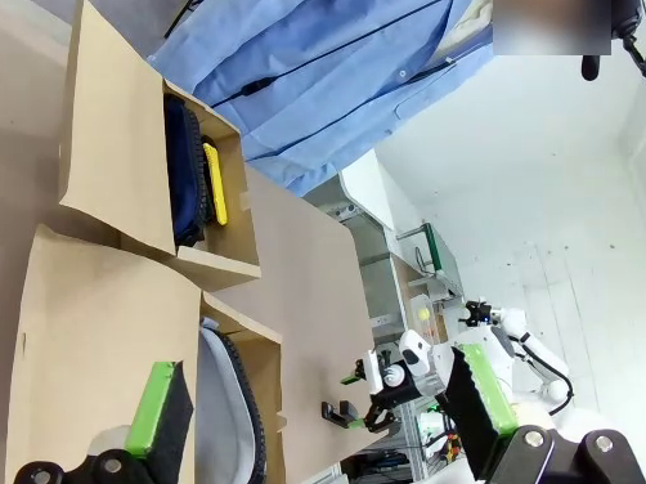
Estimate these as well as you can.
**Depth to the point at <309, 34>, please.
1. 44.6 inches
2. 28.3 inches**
2. 28.3 inches

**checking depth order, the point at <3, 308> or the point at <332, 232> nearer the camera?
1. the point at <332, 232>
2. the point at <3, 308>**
2. the point at <3, 308>

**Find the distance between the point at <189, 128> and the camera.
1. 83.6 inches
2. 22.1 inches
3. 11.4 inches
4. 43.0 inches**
2. 22.1 inches

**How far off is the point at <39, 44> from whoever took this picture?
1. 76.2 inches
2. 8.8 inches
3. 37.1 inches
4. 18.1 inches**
4. 18.1 inches

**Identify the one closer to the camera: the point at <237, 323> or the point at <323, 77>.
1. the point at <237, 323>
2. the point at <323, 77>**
1. the point at <237, 323>

